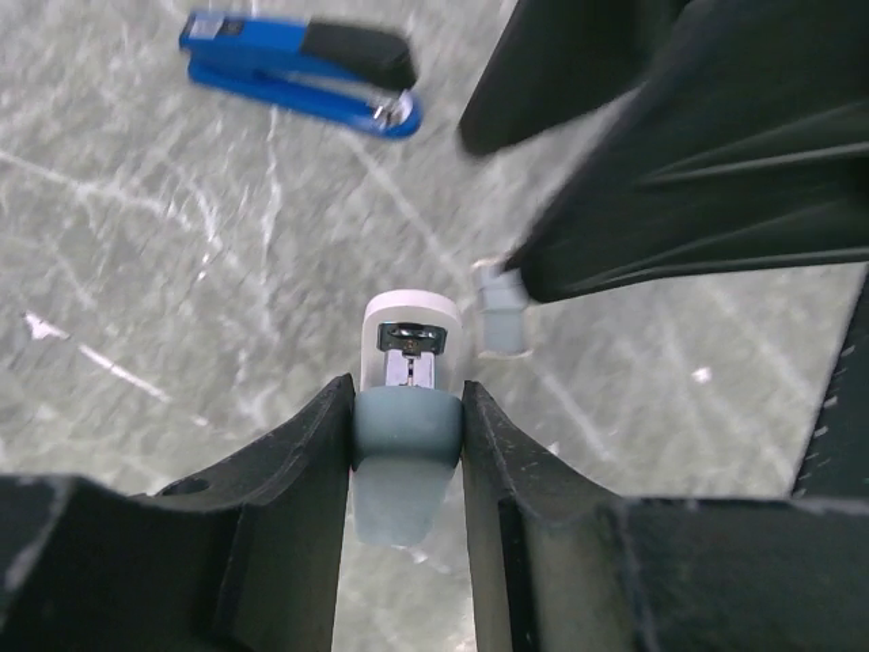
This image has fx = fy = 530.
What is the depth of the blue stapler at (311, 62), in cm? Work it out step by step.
Actual span ≈ 14.2 cm
Edges: (184, 25), (408, 91)
Apparent span = √((408 - 184)² + (91 - 25)²) = 234 px
Depth = focal length × actual span / apparent span = 530 × 14.2 / 234 = 32.2 cm
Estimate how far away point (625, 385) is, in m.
0.315
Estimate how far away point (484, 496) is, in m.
0.091
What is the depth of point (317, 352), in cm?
30.4
